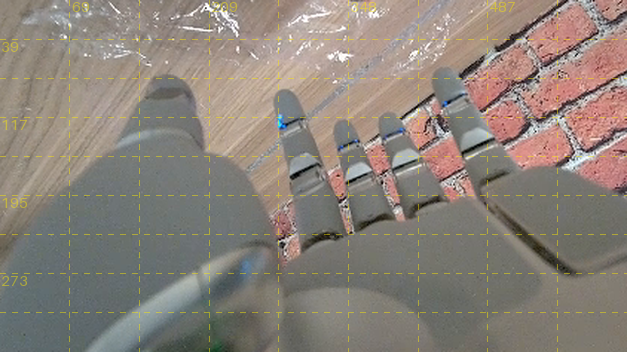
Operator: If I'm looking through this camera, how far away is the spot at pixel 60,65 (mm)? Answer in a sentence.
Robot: The distance from the camera to the spot at pixel 60,65 comes out to 217 millimetres.
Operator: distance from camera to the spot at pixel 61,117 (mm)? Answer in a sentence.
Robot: The distance from the camera to the spot at pixel 61,117 comes out to 257 millimetres.
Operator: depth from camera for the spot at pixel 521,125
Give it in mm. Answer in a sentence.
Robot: The distance from the camera to the spot at pixel 521,125 comes out to 530 millimetres.
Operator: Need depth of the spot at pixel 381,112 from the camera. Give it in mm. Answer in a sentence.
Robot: Along the camera's viewing axis, the spot at pixel 381,112 is 559 millimetres out.
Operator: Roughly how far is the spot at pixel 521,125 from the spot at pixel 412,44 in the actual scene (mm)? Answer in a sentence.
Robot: The straight-line distance between the spot at pixel 521,125 and the spot at pixel 412,44 is 275 millimetres.
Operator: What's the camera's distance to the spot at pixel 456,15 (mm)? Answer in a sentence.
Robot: Relative to the camera, the spot at pixel 456,15 sits at a depth of 385 millimetres.
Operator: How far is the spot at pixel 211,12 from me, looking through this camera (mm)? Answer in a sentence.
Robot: Seen from the camera, the spot at pixel 211,12 lies at a depth of 230 millimetres.
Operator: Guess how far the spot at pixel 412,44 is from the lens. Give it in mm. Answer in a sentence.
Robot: Looking through the camera, the spot at pixel 412,44 is about 396 millimetres away.
